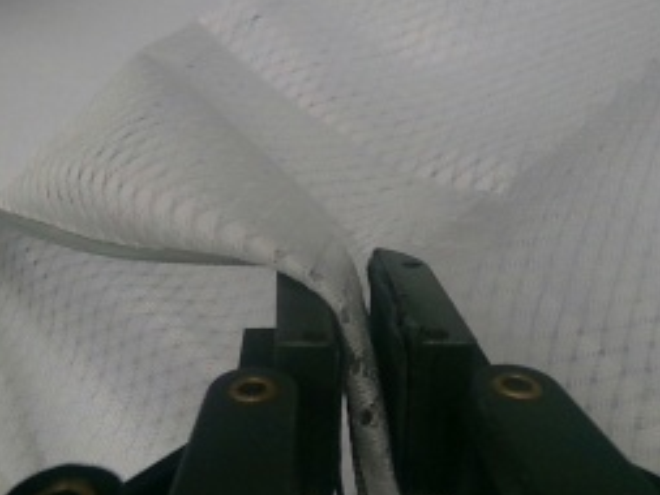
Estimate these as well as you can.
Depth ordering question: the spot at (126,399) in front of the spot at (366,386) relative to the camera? No.
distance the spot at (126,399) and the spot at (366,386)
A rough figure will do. Roughly 101 millimeters.
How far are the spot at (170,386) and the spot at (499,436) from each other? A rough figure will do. Roughly 119 millimeters.
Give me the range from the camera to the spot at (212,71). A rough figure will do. Roughly 221 millimeters.
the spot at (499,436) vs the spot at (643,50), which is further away The spot at (643,50).
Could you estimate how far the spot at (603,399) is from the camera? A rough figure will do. Roughly 145 millimeters.
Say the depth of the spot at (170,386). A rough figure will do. Roughly 160 millimeters.
